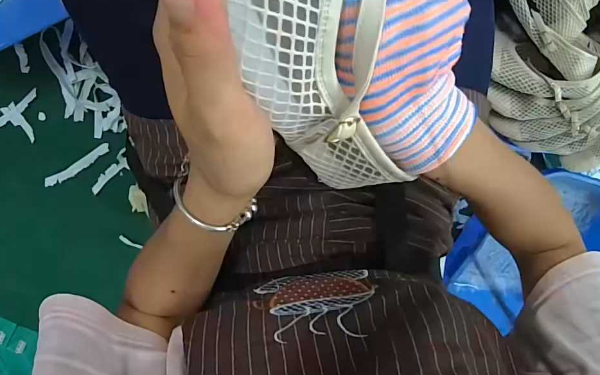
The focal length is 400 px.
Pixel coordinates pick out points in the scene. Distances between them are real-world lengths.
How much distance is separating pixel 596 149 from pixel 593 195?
1.710 ft

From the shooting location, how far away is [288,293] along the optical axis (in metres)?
0.271

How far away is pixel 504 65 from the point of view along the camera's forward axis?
1.524 feet

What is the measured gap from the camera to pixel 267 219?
340mm

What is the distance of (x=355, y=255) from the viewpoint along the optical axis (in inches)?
12.73

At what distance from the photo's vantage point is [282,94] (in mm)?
141

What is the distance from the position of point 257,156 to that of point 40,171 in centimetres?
89.6

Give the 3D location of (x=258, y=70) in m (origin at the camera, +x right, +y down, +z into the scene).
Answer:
(-0.014, -0.039, 0.127)

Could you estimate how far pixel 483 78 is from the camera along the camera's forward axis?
417 mm

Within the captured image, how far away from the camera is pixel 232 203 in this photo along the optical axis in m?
0.177

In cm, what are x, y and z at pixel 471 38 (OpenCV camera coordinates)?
(19.2, -15.8, 38.2)

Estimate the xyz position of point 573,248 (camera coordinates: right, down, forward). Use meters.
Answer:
(0.235, 0.058, 0.277)

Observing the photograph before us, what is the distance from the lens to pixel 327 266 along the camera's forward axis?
12.60 inches

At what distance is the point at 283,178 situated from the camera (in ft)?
1.102
